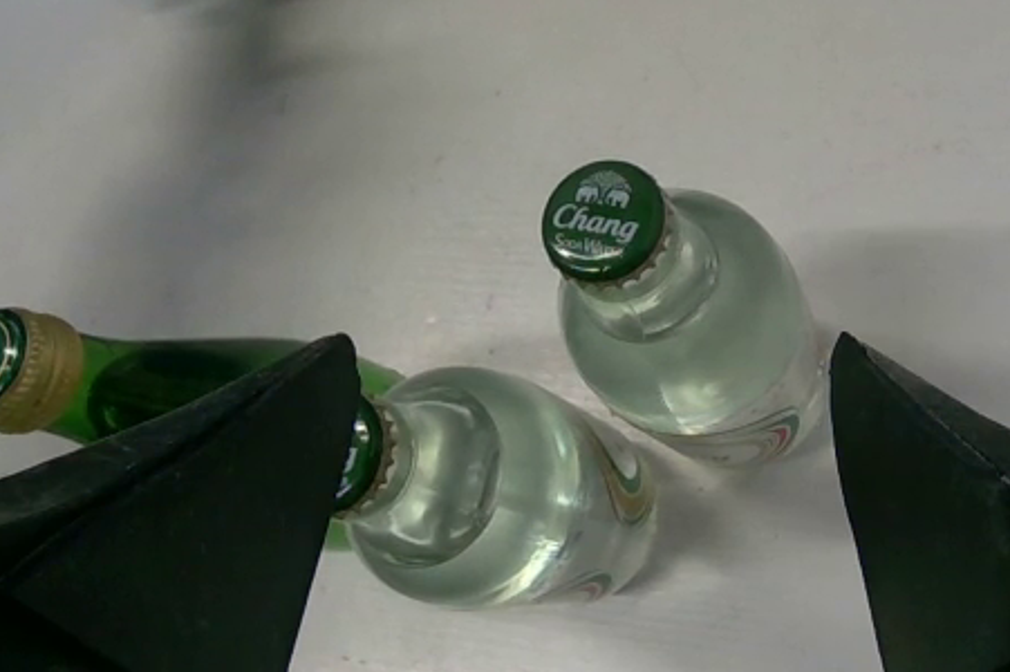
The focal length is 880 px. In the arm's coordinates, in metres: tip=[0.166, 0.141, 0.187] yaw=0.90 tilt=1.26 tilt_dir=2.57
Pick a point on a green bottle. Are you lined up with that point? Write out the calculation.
Green bottle: at (16, 370)
Spot straight below the gripper: (723, 452)
Offset right in the image ≈ -0.138 m
Offset up in the image ≈ 0.009 m
Image right, in the arm's axes = (cos(yaw), sin(yaw)) = (cos(0.90), sin(0.90)) = (0.622, 0.783)
Image up, in the arm's axes = (-sin(yaw), cos(yaw)) = (-0.783, 0.622)
Move = offset right · image right + offset up · image up = -0.138 · (0.622, 0.783) + 0.009 · (-0.783, 0.622) = (-0.093, -0.102) m
New position = tip + move = (0.166, 0.141) + (-0.093, -0.102) = (0.073, 0.039) m
Length of the move = √((-0.093)² + (-0.102)²) = 0.138 m
Lined up (within 0.02 m)? 0.138 ≥ 0.02, so no
